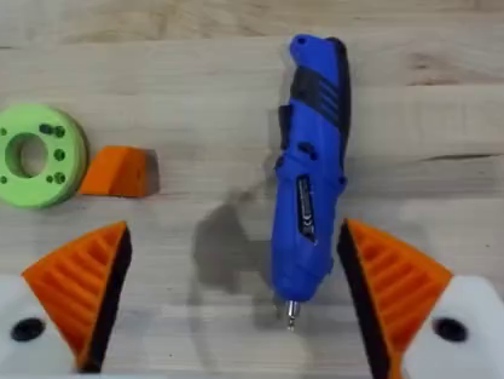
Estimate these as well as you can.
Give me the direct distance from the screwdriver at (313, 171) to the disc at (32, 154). 24.3 centimeters.
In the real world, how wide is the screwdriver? 5.3 centimeters.
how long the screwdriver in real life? 19.8 centimeters.
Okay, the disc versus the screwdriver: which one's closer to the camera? The screwdriver.
